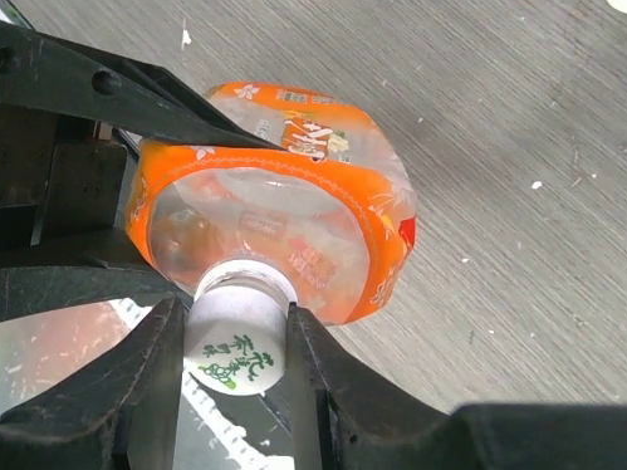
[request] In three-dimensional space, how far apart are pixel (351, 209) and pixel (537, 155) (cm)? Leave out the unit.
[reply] 19.5
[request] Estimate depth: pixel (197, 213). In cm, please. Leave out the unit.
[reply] 18.4
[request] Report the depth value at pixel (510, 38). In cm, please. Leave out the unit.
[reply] 33.6
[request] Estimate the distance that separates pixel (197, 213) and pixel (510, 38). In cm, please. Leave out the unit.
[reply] 24.1
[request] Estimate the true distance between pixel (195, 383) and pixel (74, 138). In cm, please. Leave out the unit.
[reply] 31.8
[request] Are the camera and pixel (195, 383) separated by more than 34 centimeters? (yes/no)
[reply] Yes.
